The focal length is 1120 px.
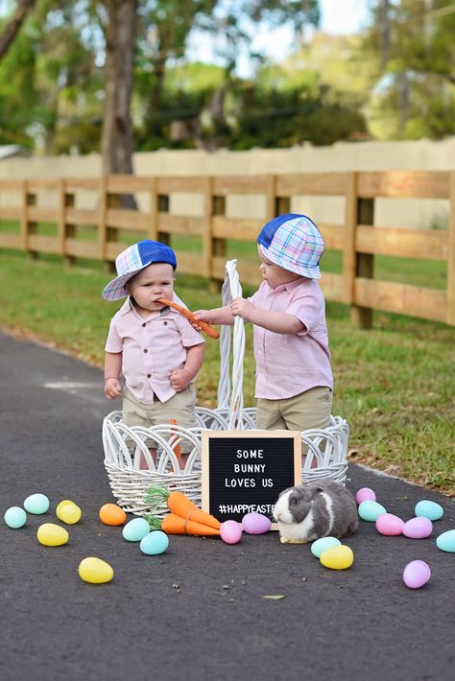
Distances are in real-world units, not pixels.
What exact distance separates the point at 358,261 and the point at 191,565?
6498mm

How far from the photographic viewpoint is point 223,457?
4.40m

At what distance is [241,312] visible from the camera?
4492 mm

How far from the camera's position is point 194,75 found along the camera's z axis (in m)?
58.2

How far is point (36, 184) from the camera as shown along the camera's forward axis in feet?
60.7

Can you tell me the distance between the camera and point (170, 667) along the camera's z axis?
3.01 meters

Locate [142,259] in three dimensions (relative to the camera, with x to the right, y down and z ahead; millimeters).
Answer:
(-368, -352, 4855)

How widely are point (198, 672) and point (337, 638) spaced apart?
47cm

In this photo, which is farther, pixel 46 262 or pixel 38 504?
pixel 46 262

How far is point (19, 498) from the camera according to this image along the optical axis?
487 centimetres

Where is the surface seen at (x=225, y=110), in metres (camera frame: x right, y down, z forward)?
(-0.11, -10.45, 50.91)

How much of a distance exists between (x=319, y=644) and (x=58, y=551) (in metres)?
1.26

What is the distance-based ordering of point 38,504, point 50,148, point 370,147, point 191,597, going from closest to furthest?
point 191,597, point 38,504, point 370,147, point 50,148

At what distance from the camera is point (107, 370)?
5055mm

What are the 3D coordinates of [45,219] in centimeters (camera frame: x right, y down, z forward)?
(-290, -193, 1784)

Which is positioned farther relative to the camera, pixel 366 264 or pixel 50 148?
pixel 50 148

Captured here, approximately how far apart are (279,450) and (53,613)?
4.22 feet

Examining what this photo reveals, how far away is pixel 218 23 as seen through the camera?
37125 millimetres

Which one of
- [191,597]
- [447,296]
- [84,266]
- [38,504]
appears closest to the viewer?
[191,597]

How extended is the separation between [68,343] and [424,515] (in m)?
5.64

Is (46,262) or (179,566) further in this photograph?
(46,262)

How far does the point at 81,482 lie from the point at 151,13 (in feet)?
99.2

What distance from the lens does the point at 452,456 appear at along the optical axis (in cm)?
544
